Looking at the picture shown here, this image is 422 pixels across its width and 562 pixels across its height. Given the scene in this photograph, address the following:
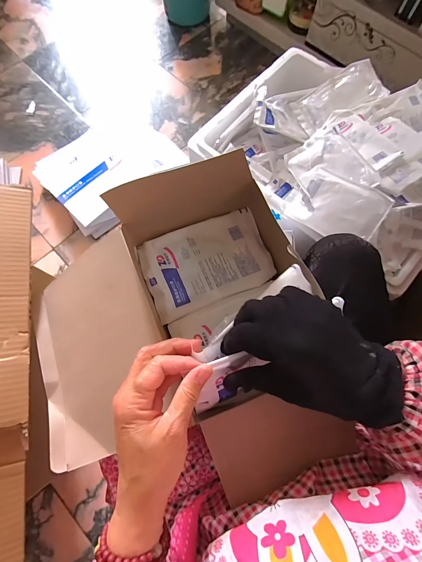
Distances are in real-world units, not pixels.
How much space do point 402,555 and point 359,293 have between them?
11.86 inches

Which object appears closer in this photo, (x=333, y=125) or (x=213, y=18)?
(x=333, y=125)

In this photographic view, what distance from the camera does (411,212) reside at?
22.66 inches

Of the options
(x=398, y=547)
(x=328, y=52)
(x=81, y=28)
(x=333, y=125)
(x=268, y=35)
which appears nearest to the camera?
(x=398, y=547)

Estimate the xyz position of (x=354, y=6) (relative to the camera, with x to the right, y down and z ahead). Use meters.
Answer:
(0.415, -0.795, 0.807)

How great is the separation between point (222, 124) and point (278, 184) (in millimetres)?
197

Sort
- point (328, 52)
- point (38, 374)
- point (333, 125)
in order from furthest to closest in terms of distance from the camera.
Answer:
point (328, 52) → point (333, 125) → point (38, 374)

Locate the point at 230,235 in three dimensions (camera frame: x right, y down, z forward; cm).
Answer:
(3.2, -7.3, 44.6)

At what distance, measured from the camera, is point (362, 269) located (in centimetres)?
42.2

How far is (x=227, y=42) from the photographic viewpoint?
44.27 inches

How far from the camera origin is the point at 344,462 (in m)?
0.299

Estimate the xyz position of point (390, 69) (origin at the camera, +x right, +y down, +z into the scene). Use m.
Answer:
(0.553, -0.653, 0.862)

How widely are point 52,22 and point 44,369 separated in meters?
1.522

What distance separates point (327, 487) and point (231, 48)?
4.708 ft

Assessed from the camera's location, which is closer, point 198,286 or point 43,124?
point 198,286

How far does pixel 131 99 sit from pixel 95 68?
22.5 cm

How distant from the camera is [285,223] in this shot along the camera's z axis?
2.051ft

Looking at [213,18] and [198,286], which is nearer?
[198,286]

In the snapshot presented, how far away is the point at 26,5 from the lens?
3.960 feet

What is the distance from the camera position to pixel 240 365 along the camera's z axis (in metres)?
0.281

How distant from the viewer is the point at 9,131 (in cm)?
102.7

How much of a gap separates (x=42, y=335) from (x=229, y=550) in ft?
1.161

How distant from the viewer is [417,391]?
0.222m
